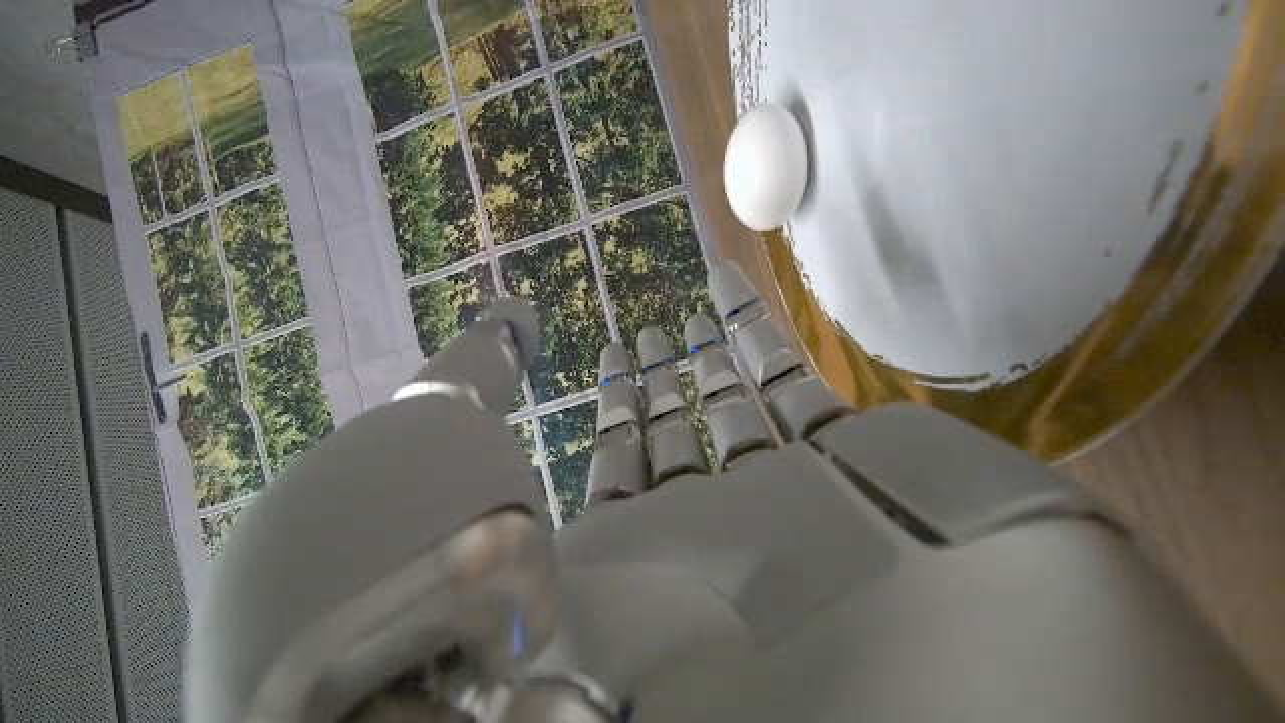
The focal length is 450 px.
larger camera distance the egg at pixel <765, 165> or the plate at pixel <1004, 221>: the egg
